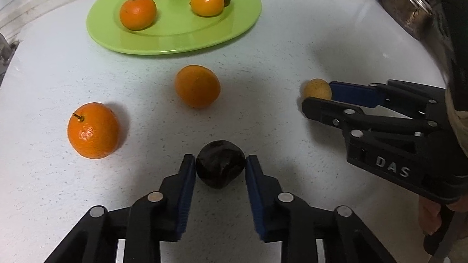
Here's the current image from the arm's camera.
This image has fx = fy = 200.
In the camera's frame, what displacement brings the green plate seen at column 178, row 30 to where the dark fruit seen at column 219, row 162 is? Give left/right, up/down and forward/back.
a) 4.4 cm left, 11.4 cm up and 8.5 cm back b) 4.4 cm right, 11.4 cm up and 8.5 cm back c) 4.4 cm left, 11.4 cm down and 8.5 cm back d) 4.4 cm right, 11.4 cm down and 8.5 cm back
d
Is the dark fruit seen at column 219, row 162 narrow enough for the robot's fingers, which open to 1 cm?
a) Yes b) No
b
